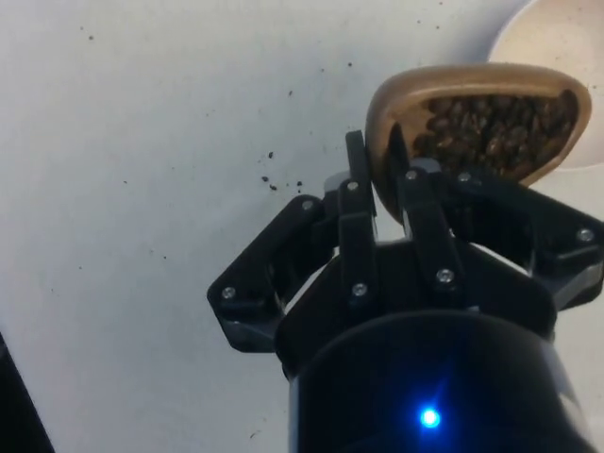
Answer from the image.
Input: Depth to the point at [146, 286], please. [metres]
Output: 0.518 m.
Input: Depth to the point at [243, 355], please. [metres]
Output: 0.546 m.
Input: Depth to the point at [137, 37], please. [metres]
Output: 0.414 m.
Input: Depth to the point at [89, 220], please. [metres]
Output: 0.489 m.
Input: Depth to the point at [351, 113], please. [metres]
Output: 0.426 m.
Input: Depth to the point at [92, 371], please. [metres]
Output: 0.572 m.
